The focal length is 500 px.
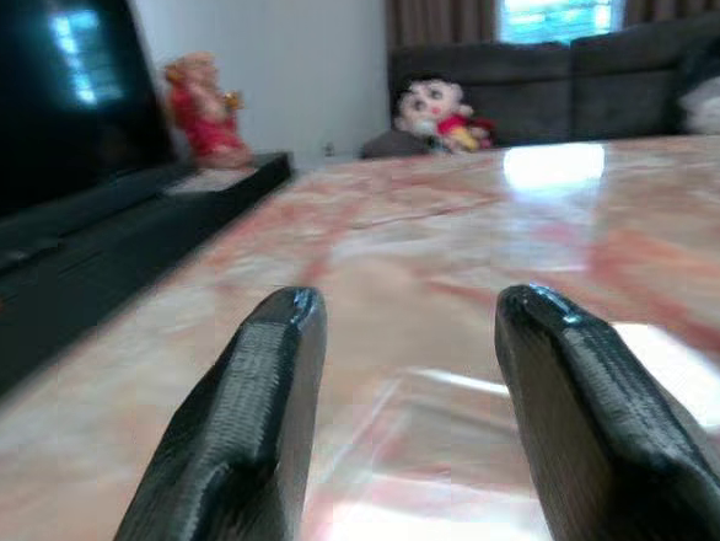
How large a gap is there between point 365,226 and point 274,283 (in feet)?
0.491

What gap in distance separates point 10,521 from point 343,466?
0.485ft

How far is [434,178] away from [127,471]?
1.873 feet

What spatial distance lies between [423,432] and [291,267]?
0.823ft

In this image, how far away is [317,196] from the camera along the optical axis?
70.3 centimetres

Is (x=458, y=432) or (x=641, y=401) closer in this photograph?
(x=641, y=401)

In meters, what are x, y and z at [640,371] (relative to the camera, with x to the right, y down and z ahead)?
(0.037, 0.013, 0.064)

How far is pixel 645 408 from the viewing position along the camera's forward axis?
5.9cm

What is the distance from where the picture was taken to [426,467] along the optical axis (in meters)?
0.216

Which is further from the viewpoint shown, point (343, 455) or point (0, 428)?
point (0, 428)

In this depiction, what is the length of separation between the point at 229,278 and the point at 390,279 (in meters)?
0.151

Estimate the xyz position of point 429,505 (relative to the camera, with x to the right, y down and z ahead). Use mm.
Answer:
(28, 93, 197)

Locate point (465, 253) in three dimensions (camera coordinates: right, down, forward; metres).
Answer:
(0.092, -0.015, 0.434)

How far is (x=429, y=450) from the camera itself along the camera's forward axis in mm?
225

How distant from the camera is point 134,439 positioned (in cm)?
26.3

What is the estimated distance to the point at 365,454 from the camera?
0.228m

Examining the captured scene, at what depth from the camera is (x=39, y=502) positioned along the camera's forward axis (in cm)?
23.3

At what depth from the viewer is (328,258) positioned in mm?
463

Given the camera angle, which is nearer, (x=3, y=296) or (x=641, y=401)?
(x=641, y=401)

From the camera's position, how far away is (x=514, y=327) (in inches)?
3.54

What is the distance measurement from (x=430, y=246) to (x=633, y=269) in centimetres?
17.0

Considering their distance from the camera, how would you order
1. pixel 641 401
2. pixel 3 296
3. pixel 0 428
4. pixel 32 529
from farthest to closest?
1. pixel 3 296
2. pixel 0 428
3. pixel 32 529
4. pixel 641 401

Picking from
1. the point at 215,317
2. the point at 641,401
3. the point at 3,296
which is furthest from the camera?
the point at 3,296
